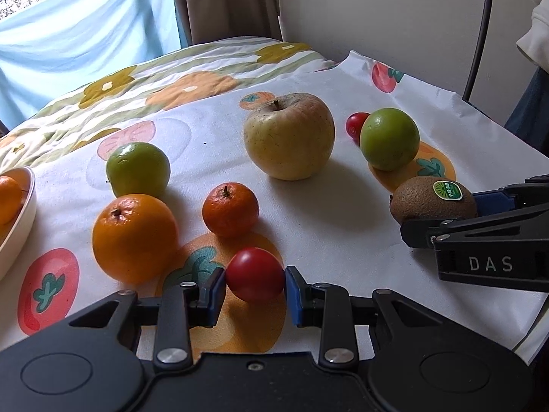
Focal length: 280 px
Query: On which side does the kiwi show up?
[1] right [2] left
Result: 1
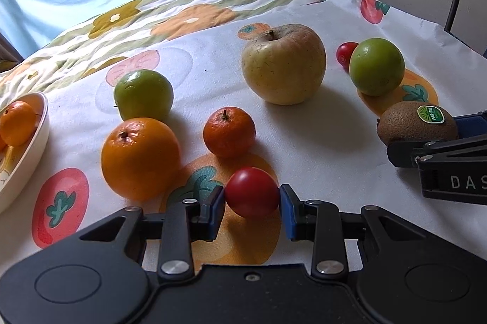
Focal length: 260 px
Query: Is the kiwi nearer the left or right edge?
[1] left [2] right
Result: 2
